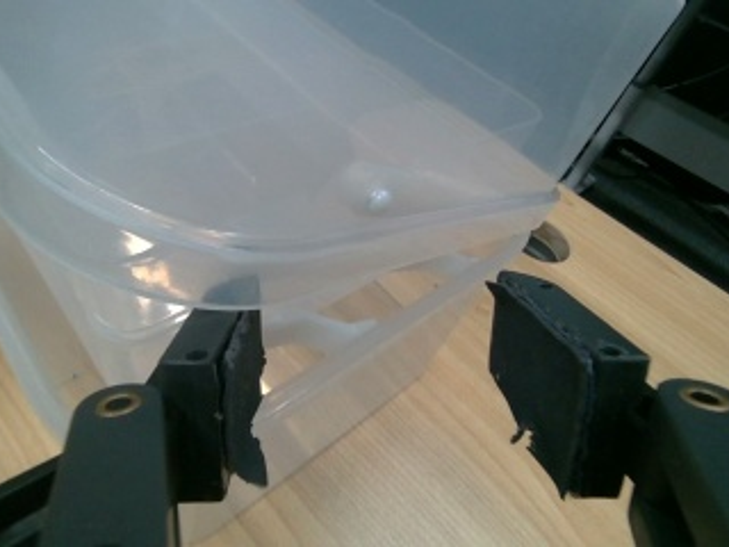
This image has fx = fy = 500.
Of the spot at (x=199, y=381) and the spot at (x=440, y=486), the more remote from the camera is the spot at (x=440, y=486).
In this photo, of the spot at (x=408, y=404) and the spot at (x=23, y=436), the more distant one is the spot at (x=408, y=404).
In camera coordinates, the spot at (x=709, y=135) has a depth of 137.8 cm.
The 3D distance between the spot at (x=709, y=135) and the spot at (x=408, y=404) comes to 151.0 cm.
